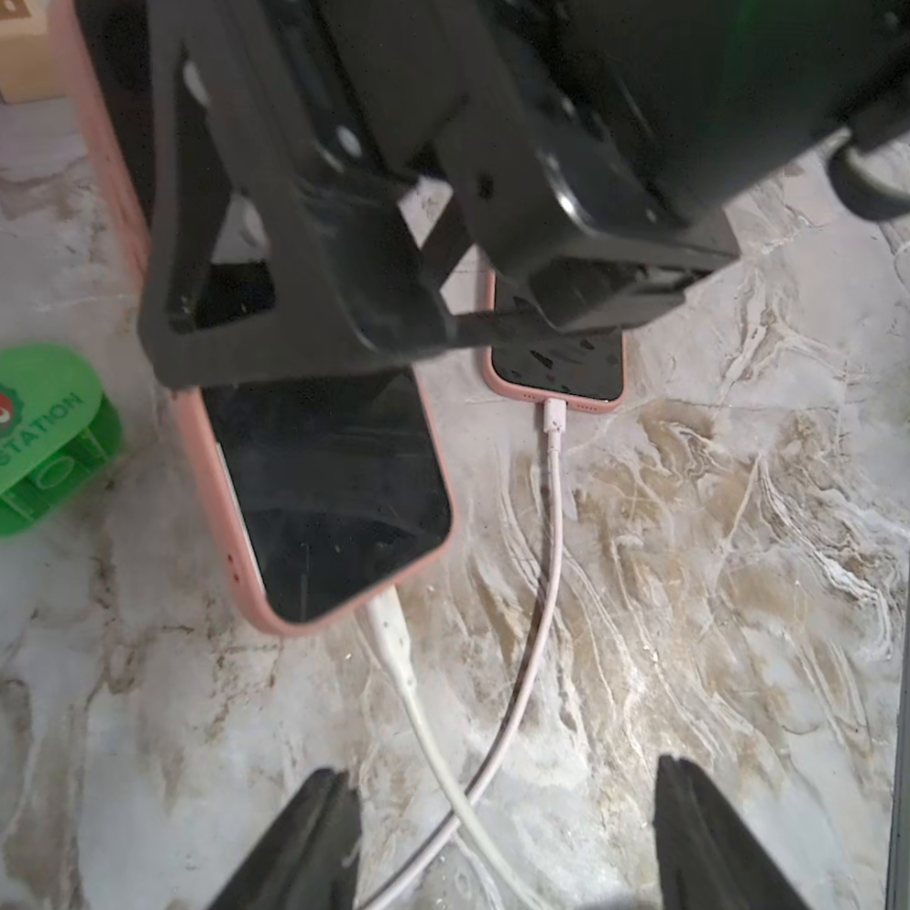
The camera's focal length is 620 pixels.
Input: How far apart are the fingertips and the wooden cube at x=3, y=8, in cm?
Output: Something like 34.8 cm.
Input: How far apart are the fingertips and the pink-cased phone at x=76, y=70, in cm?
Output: Something like 16.4 cm.
